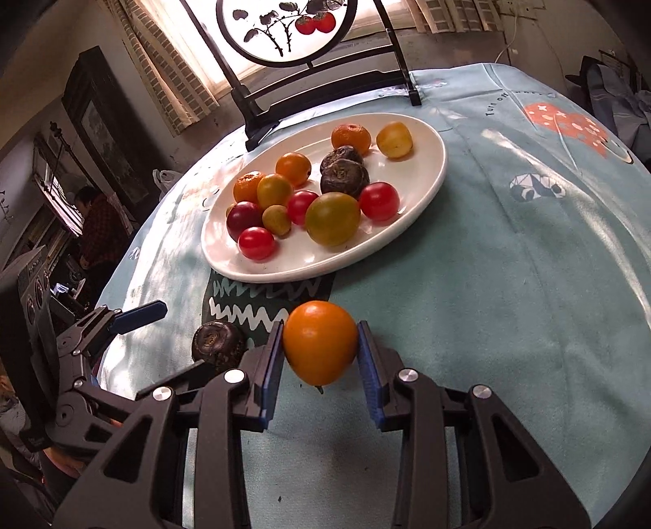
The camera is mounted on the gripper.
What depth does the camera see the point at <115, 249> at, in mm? The distance between the lens and the point at <115, 249> is 1390 millimetres.
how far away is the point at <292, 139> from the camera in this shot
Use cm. The z-distance from the camera to the point at <292, 139> is 31.5 centimetres.
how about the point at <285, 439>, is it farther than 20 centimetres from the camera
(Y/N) N
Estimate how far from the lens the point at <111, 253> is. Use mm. Along the camera's viewing axis, the point at <111, 253> is 1357 millimetres out.
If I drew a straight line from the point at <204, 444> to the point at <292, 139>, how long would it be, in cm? A straight line from the point at <204, 444> to the point at <292, 139> would be 34.7 centimetres long.
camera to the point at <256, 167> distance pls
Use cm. From the viewpoint of this photo, the point at <256, 167> is 31.2 centimetres away.
